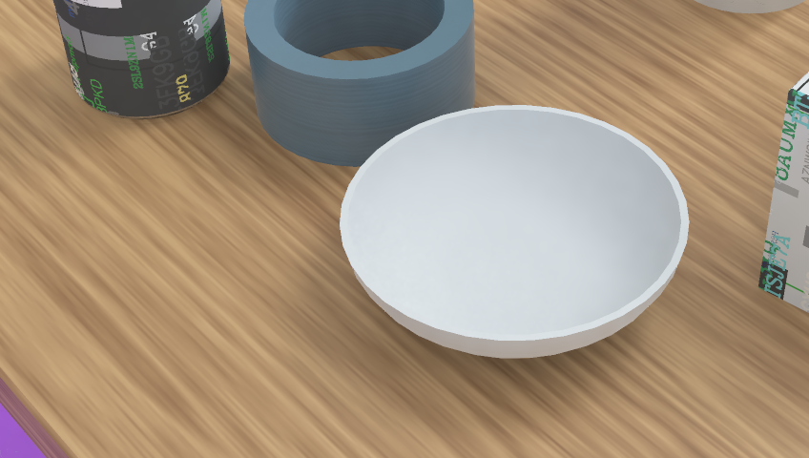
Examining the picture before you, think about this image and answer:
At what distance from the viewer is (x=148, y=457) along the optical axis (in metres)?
0.56

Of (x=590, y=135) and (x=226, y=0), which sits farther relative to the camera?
(x=226, y=0)

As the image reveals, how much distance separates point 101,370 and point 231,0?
249mm

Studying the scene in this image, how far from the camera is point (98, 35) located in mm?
671

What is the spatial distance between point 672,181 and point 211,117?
0.724ft

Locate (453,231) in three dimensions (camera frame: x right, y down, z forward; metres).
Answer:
(0.020, 0.001, 0.635)

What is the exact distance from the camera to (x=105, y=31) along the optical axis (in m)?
0.67

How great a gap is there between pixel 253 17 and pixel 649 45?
0.622ft

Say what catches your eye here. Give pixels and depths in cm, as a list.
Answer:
- bowl (514, 229): 63.4 cm

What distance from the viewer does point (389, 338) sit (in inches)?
23.56

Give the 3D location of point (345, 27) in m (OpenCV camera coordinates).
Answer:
(-0.028, -0.096, 0.730)

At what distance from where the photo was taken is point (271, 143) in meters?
0.69

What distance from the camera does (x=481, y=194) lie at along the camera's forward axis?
0.65 meters

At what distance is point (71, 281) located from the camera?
0.63 meters

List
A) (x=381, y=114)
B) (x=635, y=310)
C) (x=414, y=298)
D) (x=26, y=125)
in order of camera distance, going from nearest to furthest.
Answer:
(x=635, y=310) → (x=414, y=298) → (x=381, y=114) → (x=26, y=125)

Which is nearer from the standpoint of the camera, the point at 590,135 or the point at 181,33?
the point at 590,135

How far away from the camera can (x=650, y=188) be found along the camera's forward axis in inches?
24.28
